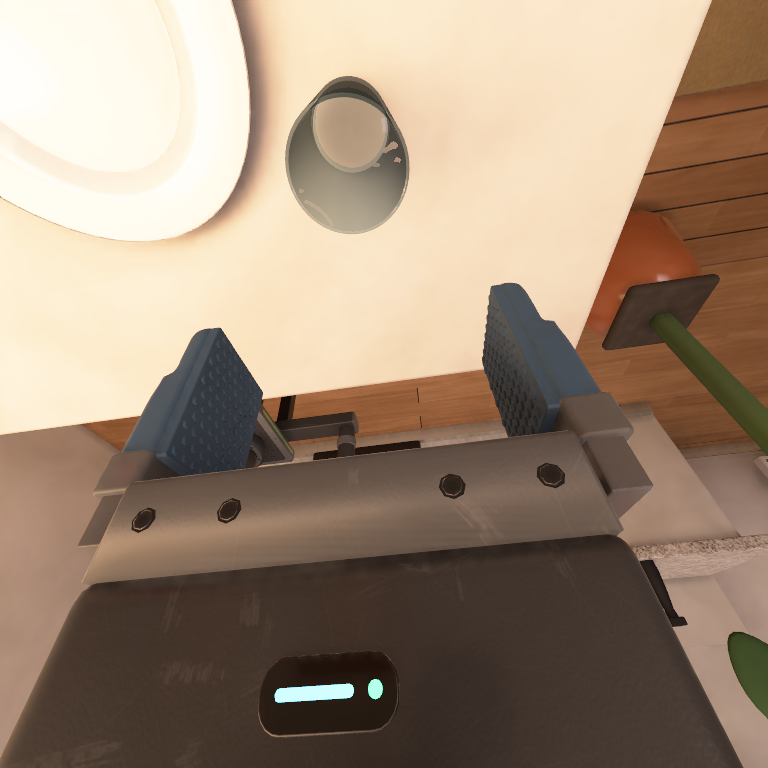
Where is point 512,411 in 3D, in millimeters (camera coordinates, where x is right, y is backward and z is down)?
(41, -106, 9)

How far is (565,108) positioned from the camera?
267 mm

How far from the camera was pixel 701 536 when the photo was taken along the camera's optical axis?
168.3cm

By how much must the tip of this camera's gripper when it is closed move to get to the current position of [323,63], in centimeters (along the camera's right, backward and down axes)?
(-3.5, -11.0, -21.5)

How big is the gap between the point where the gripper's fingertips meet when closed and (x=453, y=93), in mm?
251

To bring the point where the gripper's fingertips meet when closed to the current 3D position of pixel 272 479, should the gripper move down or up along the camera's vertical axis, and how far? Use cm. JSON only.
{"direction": "down", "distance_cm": 3.4}

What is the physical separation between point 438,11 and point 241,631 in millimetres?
341

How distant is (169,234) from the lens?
303 mm

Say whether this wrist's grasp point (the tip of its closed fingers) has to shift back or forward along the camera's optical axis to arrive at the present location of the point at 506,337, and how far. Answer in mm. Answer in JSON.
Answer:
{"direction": "back", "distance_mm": 28}

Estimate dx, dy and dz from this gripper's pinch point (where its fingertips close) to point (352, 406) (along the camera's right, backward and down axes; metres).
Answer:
(-0.185, -1.923, 0.153)

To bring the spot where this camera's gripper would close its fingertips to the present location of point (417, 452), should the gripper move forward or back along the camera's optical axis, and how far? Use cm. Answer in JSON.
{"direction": "back", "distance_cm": 6.3}

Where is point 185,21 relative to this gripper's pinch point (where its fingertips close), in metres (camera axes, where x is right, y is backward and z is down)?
(-0.116, -0.080, -0.213)

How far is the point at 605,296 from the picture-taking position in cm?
119.0

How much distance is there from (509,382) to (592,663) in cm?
7.4

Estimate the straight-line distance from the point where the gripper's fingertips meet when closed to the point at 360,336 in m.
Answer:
0.307

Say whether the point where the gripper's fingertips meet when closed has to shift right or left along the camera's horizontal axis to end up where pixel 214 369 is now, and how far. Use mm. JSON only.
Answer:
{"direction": "left", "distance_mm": 48}

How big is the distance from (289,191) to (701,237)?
1766 millimetres

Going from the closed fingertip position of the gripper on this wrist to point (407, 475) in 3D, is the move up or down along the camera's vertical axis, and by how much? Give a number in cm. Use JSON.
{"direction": "down", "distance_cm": 3.2}

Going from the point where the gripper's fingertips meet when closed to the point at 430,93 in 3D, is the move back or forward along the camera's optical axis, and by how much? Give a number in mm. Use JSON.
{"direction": "forward", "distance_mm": 126}

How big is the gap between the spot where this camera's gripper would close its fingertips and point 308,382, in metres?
0.378
